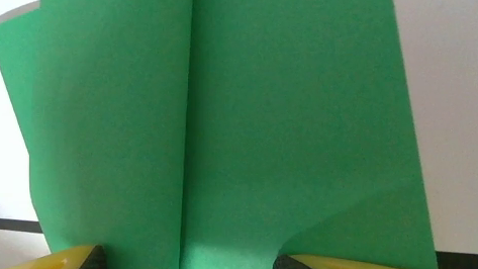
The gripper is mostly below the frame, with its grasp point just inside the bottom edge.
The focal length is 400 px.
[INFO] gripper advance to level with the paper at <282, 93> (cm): 0.7
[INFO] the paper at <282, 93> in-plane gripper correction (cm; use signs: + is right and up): +1.6, +4.0
